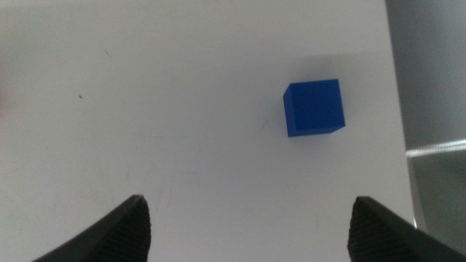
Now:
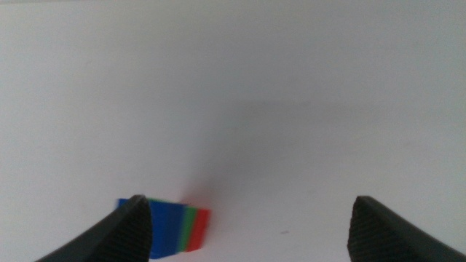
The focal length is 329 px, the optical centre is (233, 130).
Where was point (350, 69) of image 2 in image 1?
out of view
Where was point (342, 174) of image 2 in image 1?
[147, 22]
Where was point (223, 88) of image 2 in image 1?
out of view
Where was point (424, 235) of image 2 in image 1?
on the gripper
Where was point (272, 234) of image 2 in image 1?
[77, 96]
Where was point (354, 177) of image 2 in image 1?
[159, 23]
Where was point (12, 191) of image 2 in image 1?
out of view
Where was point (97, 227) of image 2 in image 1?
on the gripper
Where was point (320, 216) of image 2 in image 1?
[128, 68]
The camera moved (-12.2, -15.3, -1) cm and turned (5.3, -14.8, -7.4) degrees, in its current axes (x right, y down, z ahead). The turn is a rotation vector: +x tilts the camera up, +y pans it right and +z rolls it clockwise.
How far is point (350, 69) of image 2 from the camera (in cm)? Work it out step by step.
Same point in image 1: out of view, so can't triangulate
Depth: about 45.8 cm
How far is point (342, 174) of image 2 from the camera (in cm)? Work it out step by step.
Same point in image 1: (147, 22)
Lens distortion: small
Corrected for the turn = (147, 22) rotated by (-5.3, 14.8, 7.4) degrees = (247, 53)
Shift in y = 53 - 174 = -121 px
Pixels from centre = 53 - 130 = -77 px
Depth = (focal length * move down - pixels from centre * move ahead) / shift = (329 * (-15.3) - (-77) * (-1)) / (-121) = (-5033.7 - 77) / (-121) = -5110.7 / (-121) = 42.2 cm
